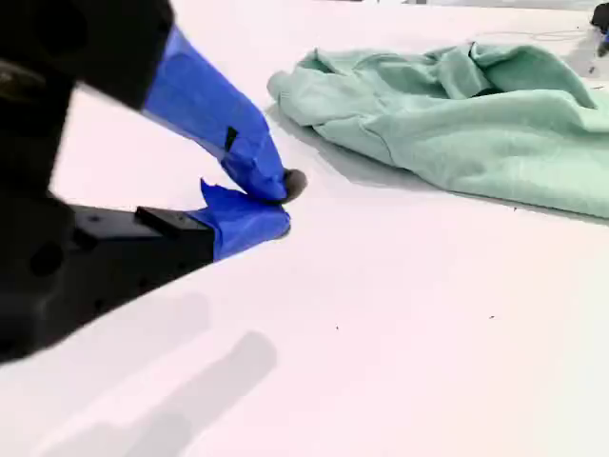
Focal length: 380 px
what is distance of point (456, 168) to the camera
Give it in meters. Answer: Maybe 0.206m.
